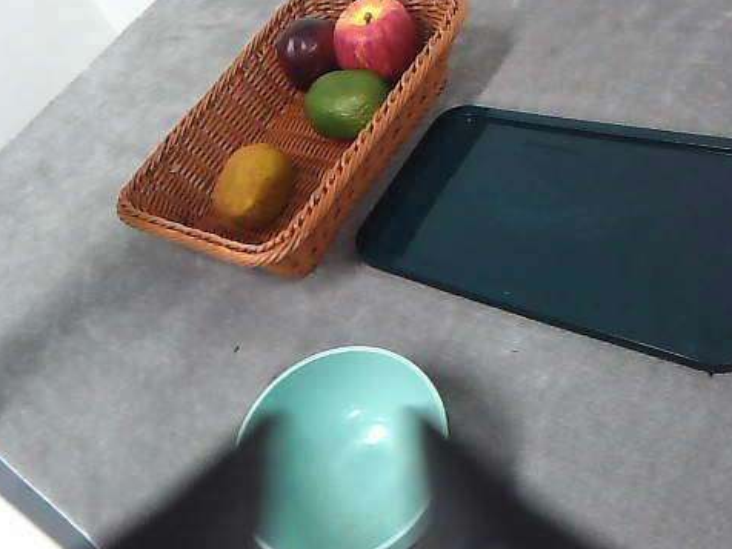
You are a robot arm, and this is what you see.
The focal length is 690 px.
**What's the camera's distance to the golden oval fruit seen at (254, 183)?
A) 106.9 cm
B) 216.9 cm
C) 439.9 cm
D) 52.7 cm**
D)

**What's the camera's distance to the flat dark green tray seen at (591, 226)?
A) 29.4 cm
B) 69.4 cm
C) 45.2 cm
D) 106.6 cm**
C)

**What's the camera's distance to the spot at (597, 348)?
A) 12.6 cm
B) 7.0 cm
C) 22.6 cm
D) 40.5 cm**
D)

**What's the camera's distance to the spot at (2, 286)?
A) 91.8 cm
B) 63.4 cm**
B)

**What's the camera's distance to the spot at (288, 489)?
A) 38.5 cm
B) 78.2 cm
C) 9.3 cm
D) 19.0 cm**
A)

**What's the camera's distance to the spot at (245, 283)?
A) 25.4 cm
B) 53.1 cm**
B)

**Please tell me the depth of the spot at (634, 537) as seen from the camera.
A) 49.0 cm
B) 34.1 cm**
B)

